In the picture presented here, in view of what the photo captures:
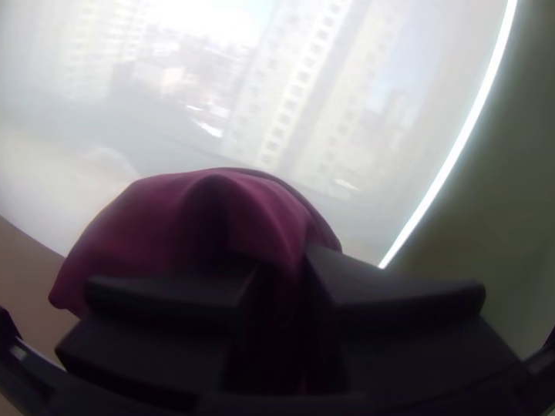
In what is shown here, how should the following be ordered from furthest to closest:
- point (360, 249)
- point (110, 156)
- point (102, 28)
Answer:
1. point (360, 249)
2. point (110, 156)
3. point (102, 28)

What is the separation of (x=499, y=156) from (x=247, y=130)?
57.4cm

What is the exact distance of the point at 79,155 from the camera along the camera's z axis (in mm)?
519

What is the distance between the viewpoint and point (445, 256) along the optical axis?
0.538 m

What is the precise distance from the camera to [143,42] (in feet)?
1.355

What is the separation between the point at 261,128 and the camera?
514 millimetres

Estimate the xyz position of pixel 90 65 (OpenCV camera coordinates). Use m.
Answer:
(-0.428, -0.301, 0.419)

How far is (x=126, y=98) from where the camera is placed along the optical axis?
468 millimetres

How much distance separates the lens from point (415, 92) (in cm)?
47.9

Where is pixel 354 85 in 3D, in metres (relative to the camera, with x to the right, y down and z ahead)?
(0.156, -0.245, 0.475)

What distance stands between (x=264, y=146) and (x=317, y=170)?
123 millimetres

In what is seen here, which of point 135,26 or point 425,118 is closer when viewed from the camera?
point 135,26

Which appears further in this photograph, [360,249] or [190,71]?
[360,249]

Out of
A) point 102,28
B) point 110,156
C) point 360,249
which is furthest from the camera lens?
point 360,249

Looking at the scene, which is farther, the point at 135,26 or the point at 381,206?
the point at 381,206

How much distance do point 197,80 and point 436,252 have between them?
0.667 m

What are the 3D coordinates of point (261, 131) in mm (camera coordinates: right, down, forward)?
(-32, -154, 517)

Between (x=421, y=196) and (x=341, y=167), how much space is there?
0.778 feet

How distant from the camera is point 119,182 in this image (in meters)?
0.561

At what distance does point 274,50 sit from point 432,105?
0.371 m

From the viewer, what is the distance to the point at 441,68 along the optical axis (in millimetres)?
450

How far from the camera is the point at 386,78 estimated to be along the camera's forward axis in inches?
18.39

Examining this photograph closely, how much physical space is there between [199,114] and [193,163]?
4.26 inches
